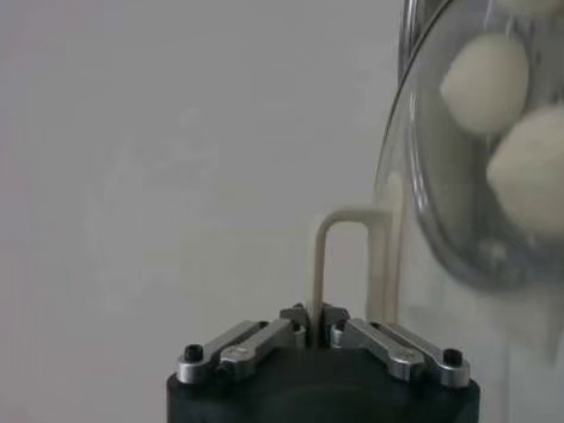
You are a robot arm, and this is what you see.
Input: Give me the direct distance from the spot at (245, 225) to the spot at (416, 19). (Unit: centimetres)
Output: 36.5 cm
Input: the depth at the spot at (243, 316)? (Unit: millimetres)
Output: 607 mm
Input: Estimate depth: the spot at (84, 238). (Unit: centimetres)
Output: 57.8 cm
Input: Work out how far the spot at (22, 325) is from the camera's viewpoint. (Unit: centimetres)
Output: 59.4 cm
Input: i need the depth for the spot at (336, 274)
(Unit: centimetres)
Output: 59.5 cm
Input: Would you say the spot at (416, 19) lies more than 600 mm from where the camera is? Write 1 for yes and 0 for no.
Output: 0
